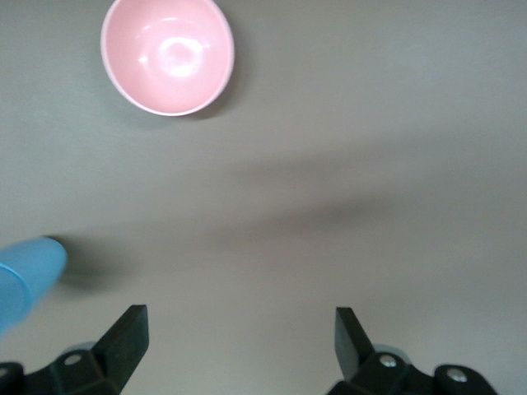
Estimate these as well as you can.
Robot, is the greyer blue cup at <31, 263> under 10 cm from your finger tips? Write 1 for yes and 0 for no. 0
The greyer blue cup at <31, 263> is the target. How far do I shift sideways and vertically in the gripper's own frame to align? left 24.9 cm, down 3.5 cm
